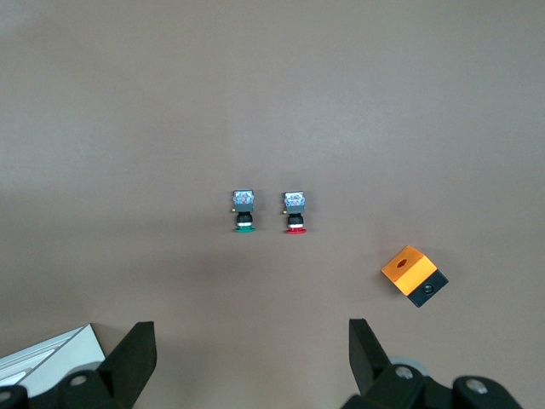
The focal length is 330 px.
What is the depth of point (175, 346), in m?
0.672
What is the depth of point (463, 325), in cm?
65.8
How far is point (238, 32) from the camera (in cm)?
58.9
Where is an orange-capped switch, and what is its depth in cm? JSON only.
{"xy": [417, 277], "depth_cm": 56.8}
